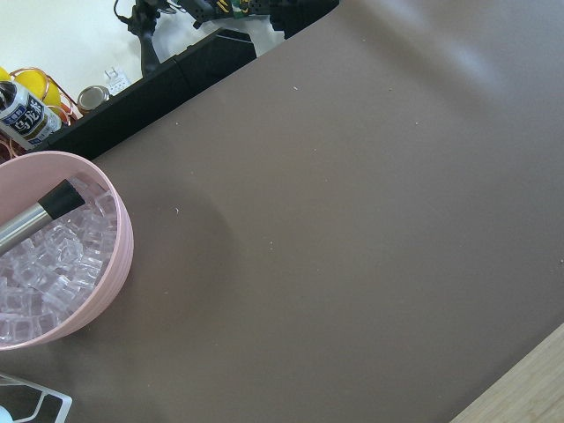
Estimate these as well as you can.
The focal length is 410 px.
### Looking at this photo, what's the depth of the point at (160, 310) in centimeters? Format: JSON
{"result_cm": 44.7}

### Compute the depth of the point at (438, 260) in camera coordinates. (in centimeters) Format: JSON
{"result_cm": 42.8}

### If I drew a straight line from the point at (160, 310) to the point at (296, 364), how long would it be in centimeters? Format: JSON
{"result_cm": 15.8}

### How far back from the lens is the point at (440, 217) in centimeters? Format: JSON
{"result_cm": 44.5}

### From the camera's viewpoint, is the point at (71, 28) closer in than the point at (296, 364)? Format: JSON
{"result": false}

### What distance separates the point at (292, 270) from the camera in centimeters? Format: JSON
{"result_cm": 44.5}

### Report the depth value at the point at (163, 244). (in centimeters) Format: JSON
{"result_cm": 47.7}

